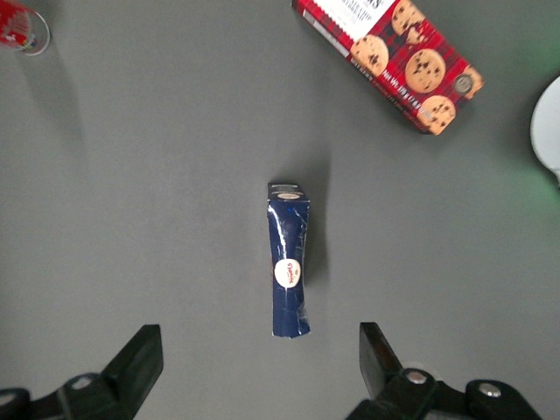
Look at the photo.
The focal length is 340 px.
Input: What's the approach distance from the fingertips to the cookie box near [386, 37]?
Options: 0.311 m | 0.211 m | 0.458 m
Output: 0.211 m
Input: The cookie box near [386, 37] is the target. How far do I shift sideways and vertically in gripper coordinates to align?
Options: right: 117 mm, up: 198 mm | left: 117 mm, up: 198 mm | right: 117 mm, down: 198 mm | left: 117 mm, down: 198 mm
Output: right: 117 mm, up: 198 mm
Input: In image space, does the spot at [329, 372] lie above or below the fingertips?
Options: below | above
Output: below
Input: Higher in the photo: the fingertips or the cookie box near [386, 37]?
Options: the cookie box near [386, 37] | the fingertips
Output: the cookie box near [386, 37]
